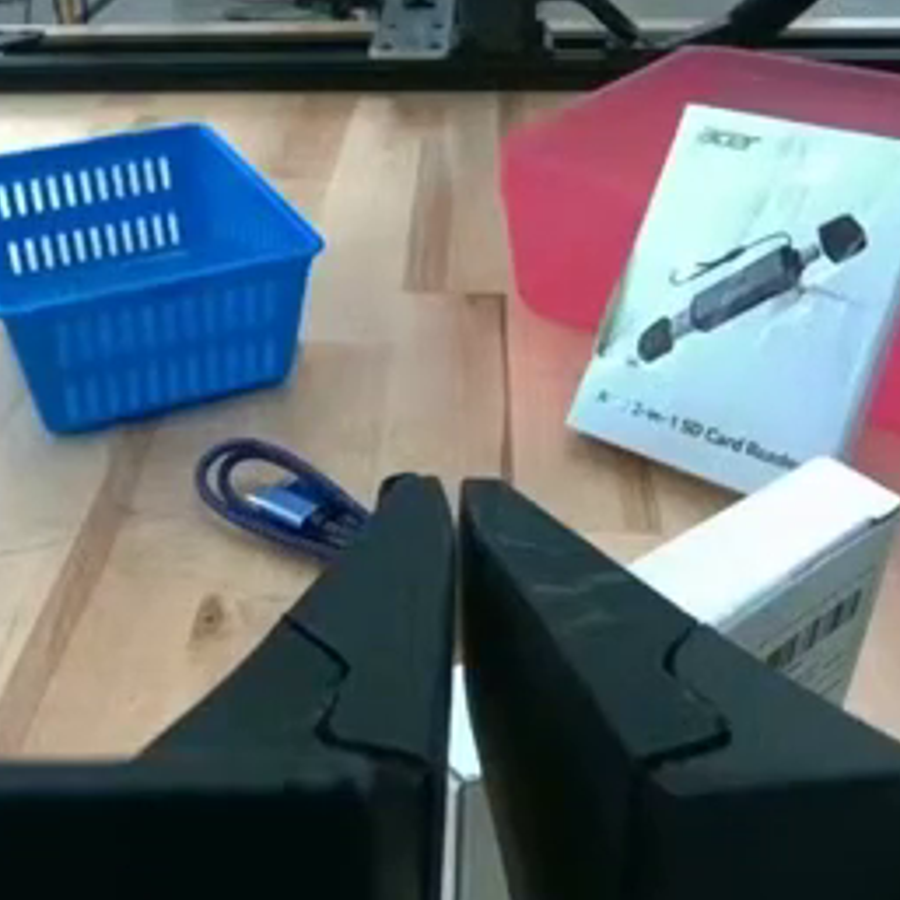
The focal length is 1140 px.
Q1. What depth would a depth sensor at the camera report for the white box at 754,306?
1: 34.5 centimetres
2: 75.3 centimetres
A1. 1

Q2. Estimate the white box at 754,306's real width, not how big it looks in the image.
1: 14.3 centimetres
2: 24.0 centimetres
3: 8.6 centimetres
A2. 3

